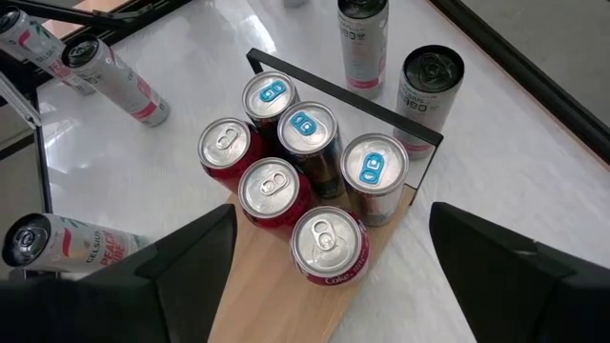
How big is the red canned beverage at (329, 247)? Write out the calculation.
True span: about 5.9 cm
Edge pixels: (329, 207), (329, 285)
Span in pixels = 285 - 207 = 78 px
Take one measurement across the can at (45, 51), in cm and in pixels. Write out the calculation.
True span: about 5.8 cm
Edge pixels: (36, 65), (56, 38)
Span in pixels = sqrt((56 - 36)^2 + (65 - 38)^2) = 34 px
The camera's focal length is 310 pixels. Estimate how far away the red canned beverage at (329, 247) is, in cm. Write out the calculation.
Depth = focal length * true span / span in pixels = 310 * 5.9 / 78 = 23.4 cm
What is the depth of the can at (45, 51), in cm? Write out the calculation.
Depth = focal length * true span / span in pixels = 310 * 5.8 / 34 = 52.9 cm
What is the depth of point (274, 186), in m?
0.263
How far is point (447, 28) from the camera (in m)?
0.489
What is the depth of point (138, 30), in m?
0.645
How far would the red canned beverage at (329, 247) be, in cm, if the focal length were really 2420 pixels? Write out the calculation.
Depth = focal length * true span / span in pixels = 2420 * 5.9 / 78 = 183.1 cm
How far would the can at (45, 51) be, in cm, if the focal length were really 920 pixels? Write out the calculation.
Depth = focal length * true span / span in pixels = 920 * 5.8 / 34 = 156.9 cm
